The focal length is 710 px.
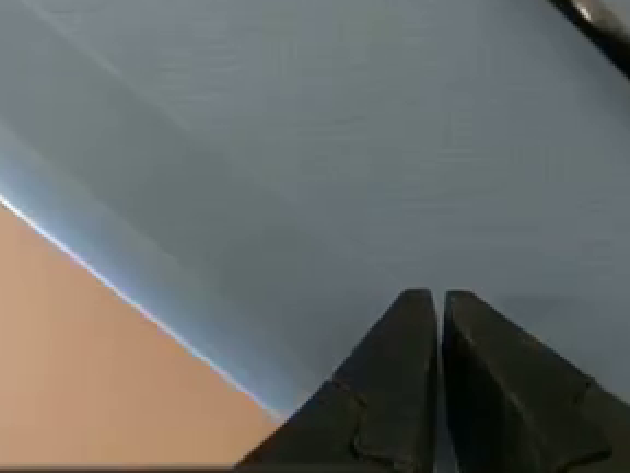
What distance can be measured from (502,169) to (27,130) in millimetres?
93

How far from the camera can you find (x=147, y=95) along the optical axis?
141 mm

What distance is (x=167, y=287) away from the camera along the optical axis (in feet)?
0.472

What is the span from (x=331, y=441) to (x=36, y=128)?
0.104 m

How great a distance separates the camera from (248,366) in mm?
139

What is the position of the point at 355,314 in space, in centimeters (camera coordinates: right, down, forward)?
(0.8, 1.5, 13.8)

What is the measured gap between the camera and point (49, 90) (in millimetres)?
141

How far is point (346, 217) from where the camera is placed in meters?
0.139

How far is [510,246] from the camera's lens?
0.449 feet

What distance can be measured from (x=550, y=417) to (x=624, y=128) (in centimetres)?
8.4

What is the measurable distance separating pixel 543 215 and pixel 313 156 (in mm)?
46

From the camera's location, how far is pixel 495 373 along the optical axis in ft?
0.249

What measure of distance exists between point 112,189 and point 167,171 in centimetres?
1.1

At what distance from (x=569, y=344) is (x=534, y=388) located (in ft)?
0.228

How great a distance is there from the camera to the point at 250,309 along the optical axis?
0.140 metres

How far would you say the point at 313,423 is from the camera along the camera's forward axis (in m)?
0.066

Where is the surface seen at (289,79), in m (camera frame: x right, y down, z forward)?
(-0.005, -0.031, 0.138)

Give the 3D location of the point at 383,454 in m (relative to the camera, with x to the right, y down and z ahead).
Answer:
(0.006, 0.018, 0.060)
